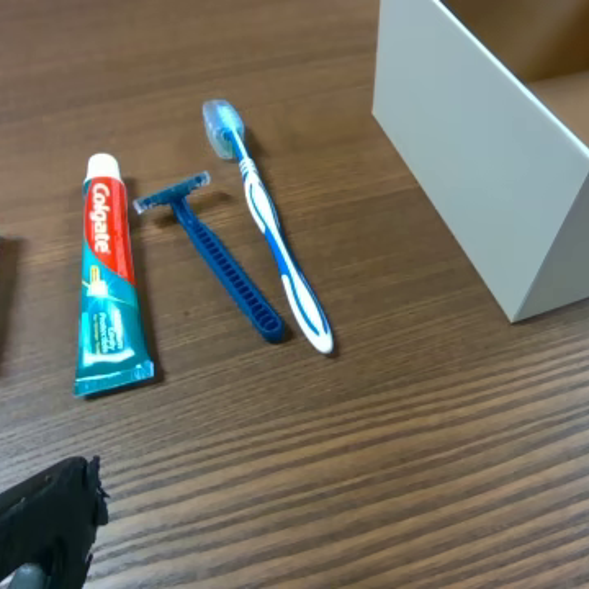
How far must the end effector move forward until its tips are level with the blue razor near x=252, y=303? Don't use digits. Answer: sixteen centimetres
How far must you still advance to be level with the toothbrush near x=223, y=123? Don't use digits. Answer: twenty-six centimetres
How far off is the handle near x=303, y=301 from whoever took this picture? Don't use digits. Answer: twenty-five centimetres
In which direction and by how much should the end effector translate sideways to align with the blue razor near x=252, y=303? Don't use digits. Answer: five centimetres left
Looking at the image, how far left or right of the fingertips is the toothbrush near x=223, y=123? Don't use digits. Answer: eight centimetres left
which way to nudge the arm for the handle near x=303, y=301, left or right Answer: left
